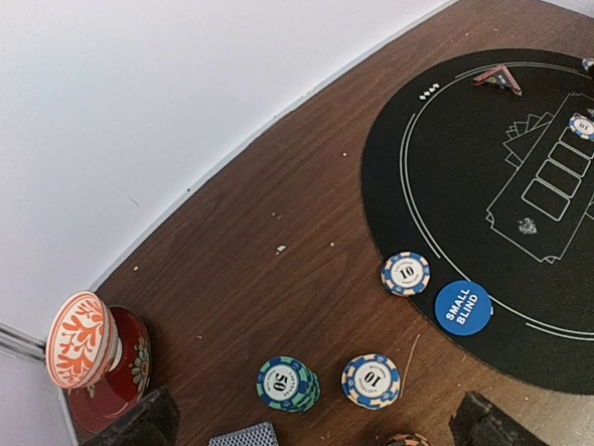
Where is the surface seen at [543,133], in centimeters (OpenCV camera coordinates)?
(28.5, -10.9, 31.5)

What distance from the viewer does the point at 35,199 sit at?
346mm

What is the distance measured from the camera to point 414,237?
30.6cm

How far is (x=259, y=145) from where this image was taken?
1.527 feet

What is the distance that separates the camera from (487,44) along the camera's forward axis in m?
0.44

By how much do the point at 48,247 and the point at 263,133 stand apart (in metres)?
0.35

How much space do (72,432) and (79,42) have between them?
0.49 metres

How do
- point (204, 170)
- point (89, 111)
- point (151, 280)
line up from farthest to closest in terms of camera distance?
point (204, 170), point (151, 280), point (89, 111)

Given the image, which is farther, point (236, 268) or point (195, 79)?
point (195, 79)

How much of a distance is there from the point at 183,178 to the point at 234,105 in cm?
12.7

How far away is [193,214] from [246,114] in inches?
6.47

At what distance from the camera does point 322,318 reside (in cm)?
29.7

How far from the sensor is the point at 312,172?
0.40 meters

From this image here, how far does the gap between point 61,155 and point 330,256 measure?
13.53 inches

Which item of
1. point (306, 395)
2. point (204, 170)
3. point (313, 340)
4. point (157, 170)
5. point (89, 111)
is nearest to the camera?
point (306, 395)

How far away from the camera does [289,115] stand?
1.581ft

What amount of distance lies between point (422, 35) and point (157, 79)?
0.43 m

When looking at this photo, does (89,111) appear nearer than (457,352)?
No

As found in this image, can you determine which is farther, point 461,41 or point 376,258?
point 461,41

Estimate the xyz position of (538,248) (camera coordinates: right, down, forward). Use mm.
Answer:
(218, 20, 254)

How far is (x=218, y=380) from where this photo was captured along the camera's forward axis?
296 mm

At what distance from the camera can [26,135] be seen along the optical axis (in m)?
0.30

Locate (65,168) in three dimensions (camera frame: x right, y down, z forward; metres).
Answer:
(-0.290, -0.071, 0.357)
